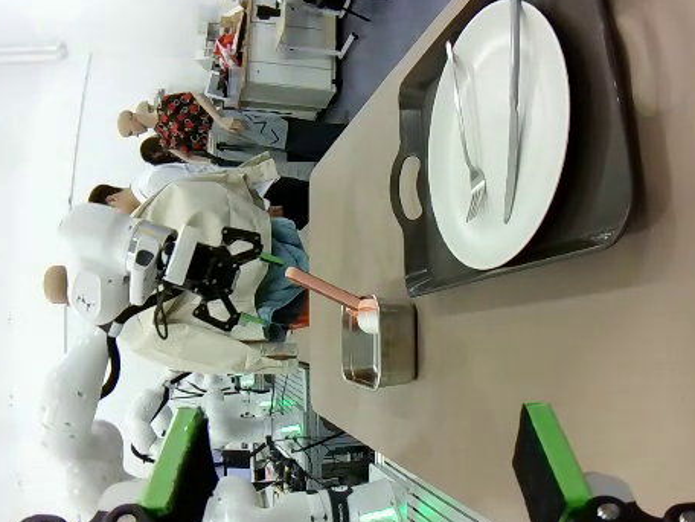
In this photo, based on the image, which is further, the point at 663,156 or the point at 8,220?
the point at 8,220

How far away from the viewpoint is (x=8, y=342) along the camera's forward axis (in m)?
3.61

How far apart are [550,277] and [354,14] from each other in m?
3.54

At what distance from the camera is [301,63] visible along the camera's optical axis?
4.03 meters

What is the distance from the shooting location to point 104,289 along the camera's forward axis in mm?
757

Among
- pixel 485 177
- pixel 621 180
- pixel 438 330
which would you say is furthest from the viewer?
pixel 438 330

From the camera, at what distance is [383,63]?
10.491 feet

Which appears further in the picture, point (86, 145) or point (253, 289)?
point (86, 145)

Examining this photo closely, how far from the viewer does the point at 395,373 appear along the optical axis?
694mm

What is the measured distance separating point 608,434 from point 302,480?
6.874ft

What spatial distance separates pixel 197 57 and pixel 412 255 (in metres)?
4.03

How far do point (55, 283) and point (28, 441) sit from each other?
2659 millimetres

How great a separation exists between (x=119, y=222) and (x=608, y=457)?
68.8 cm

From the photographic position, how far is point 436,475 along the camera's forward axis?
640mm

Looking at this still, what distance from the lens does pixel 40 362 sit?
3679 millimetres

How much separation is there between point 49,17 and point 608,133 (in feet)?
14.77

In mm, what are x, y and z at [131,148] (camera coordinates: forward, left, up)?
(3965, 1653, 857)

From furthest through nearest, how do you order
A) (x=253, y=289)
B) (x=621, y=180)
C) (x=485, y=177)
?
(x=253, y=289)
(x=485, y=177)
(x=621, y=180)

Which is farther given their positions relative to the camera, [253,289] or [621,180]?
[253,289]

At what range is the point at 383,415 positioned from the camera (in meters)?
0.83

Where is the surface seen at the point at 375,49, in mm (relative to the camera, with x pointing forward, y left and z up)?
(3328, -169, 1335)

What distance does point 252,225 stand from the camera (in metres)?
1.95

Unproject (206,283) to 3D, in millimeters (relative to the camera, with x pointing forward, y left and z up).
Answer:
(762, 198, -31)
